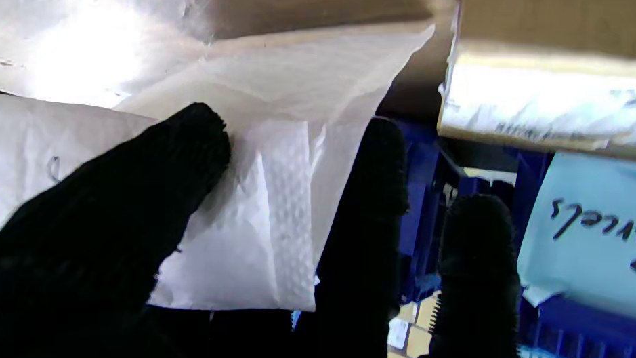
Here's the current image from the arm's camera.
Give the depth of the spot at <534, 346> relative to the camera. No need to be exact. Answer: 10 in
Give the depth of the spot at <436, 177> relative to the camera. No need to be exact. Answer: 12 in
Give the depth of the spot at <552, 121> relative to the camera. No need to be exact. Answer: 7 in
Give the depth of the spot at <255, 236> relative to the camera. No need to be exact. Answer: 4 in
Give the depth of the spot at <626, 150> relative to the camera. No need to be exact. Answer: 7 in
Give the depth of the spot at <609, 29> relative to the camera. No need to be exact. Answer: 5 in
